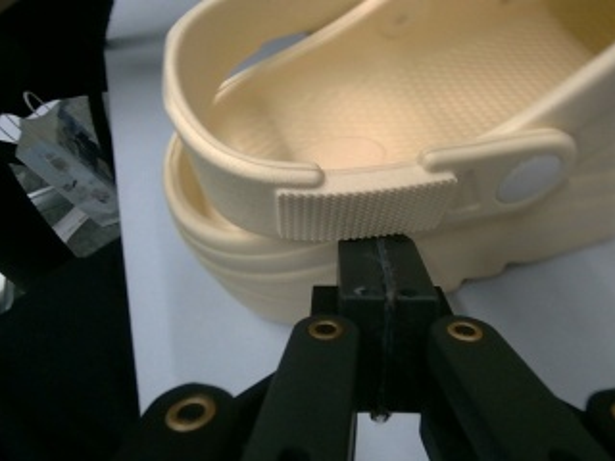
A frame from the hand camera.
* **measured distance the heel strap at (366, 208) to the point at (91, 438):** 22.1 centimeters
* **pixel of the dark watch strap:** not in the image
